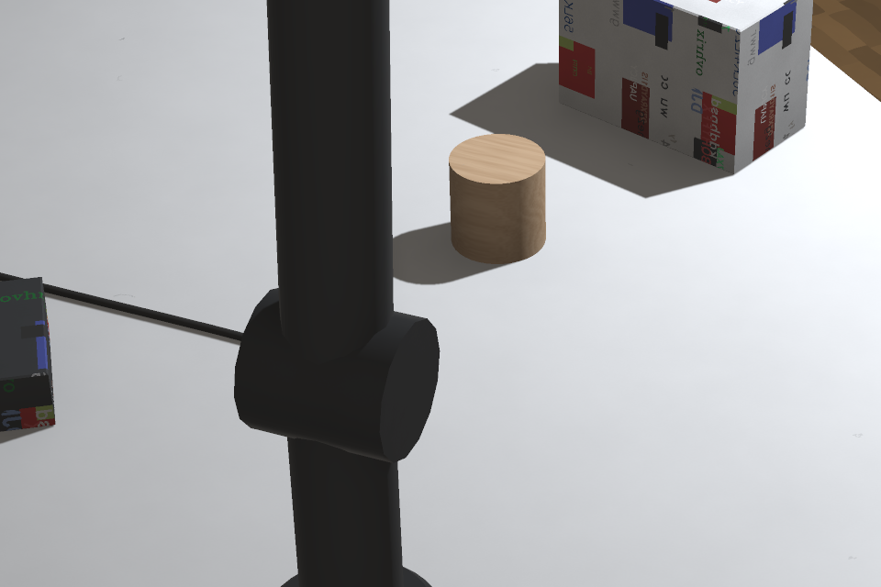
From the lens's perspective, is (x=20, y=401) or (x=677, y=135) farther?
(x=677, y=135)

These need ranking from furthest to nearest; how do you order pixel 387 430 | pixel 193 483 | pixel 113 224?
pixel 113 224 > pixel 193 483 > pixel 387 430

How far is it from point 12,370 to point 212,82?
12.51 inches

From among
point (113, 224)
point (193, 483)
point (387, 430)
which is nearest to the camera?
point (387, 430)

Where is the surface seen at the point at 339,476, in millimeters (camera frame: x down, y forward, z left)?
(66, 893, 37)

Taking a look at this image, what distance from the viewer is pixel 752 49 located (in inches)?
49.01

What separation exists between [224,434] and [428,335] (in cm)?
24.3

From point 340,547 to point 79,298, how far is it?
0.328m

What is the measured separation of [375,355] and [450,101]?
503mm

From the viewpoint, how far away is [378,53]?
0.815 meters

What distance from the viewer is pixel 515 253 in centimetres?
121.2

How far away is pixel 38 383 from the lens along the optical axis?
110.1 cm

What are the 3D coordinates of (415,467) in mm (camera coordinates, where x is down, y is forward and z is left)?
(76, 1083, 11)

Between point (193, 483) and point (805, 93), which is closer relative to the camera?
point (193, 483)

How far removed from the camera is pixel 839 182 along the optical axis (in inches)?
49.90

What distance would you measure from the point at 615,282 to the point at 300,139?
399 millimetres

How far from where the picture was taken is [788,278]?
3.926ft

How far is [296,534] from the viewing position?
0.924 meters

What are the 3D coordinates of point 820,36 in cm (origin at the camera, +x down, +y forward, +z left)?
(-28.8, 276.5, -42.5)

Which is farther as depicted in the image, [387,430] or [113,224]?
[113,224]

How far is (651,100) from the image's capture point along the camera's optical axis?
1.293m

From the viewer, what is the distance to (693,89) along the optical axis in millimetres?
1269

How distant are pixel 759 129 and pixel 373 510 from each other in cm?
45.0
